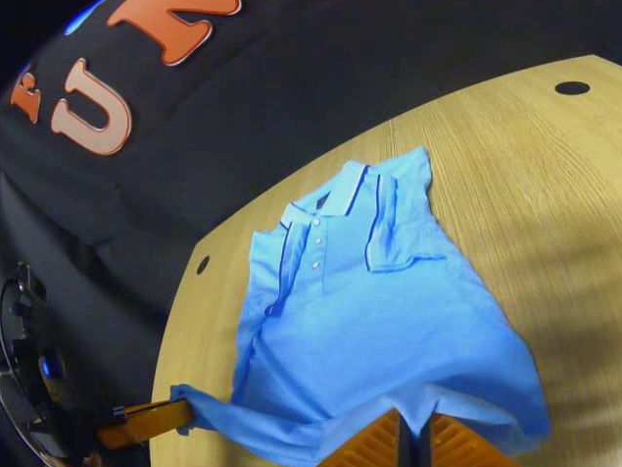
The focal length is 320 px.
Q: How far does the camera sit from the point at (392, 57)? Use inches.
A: Approx. 17.3 inches
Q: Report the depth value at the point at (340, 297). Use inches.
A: Approx. 12.6 inches
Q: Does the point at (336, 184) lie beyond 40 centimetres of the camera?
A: Yes
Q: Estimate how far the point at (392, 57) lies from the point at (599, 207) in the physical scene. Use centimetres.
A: Approx. 42.0 centimetres
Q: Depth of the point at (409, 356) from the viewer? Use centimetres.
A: Approx. 22.0 centimetres
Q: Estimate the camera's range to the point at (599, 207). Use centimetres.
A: Approx. 17.7 centimetres
